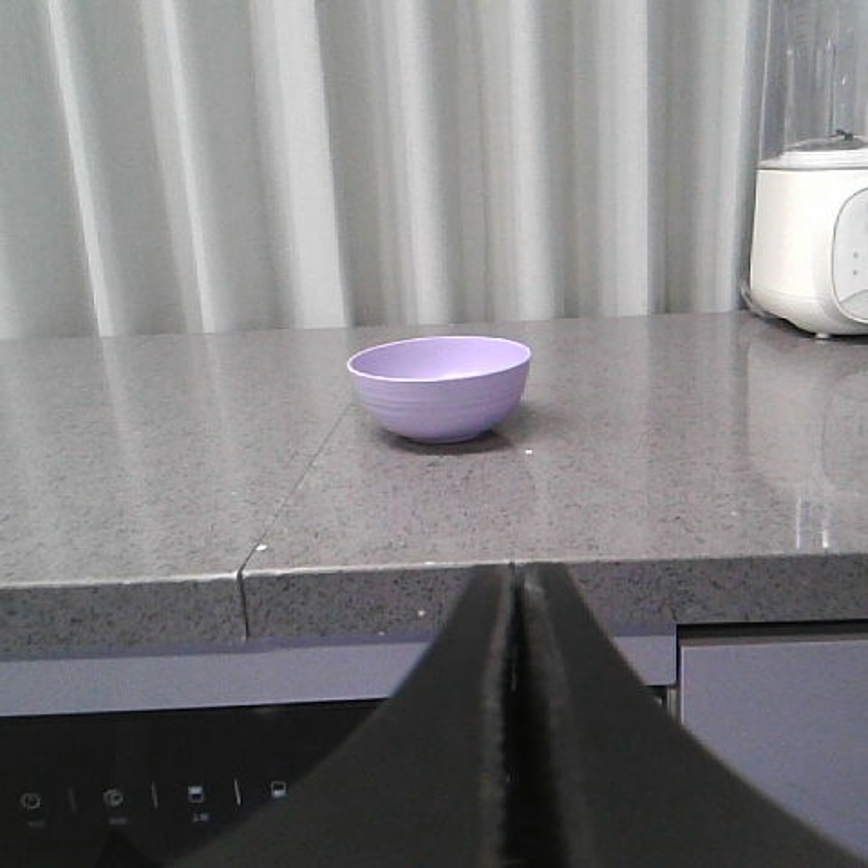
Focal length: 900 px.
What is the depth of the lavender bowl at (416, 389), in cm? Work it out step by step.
Real span ≈ 11.4 cm
Edges: (355, 389), (523, 389)
Span in pixels = 523 - 355 = 168 px
Depth = focal length · real span / span in pixels = 900 · 11.4 / 168 = 61.1 cm
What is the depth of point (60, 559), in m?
0.48
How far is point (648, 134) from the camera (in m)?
0.99
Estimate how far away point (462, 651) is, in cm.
8.6
